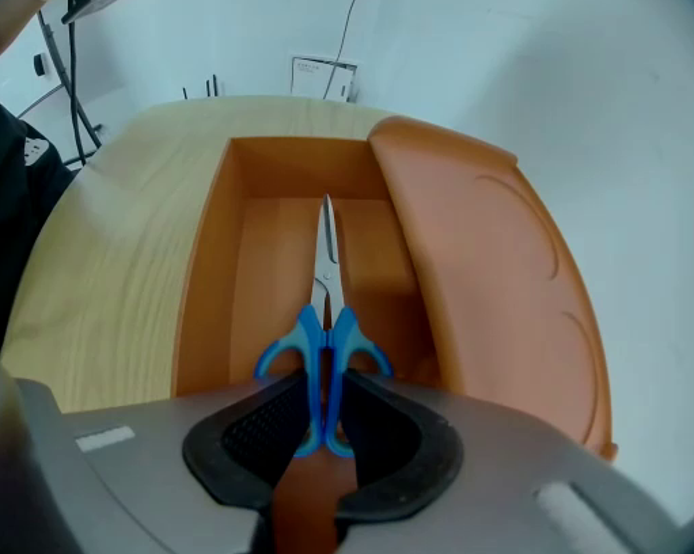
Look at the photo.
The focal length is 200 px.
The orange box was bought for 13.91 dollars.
The orange container at (486, 269): less than 20 cm from camera? Write 1 for yes and 0 for no. 1
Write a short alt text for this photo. A gripper holds a pair of blue-handled scissors over an open orange box on a wooden table.
So how far away from us is pixel (353, 95) in this picture (cm)? 80.4 cm.
please estimate depth for pixel (177, 185)
Use cm. 14.9 cm.
Which of these two is further from the camera: the scissors at (323, 337), pixel (307, 107)? Pixel (307, 107).
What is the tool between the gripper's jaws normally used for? It is normally used for cutting things such as paper.
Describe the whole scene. A gripper with black fingers holds blue-handled scissors at an open orange box, with the lid lying to the right. The box sits on a light wood-grain table. Behind it are a pale surface, some cables and dark fabric at the left edge.
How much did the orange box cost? 13.91 dollars
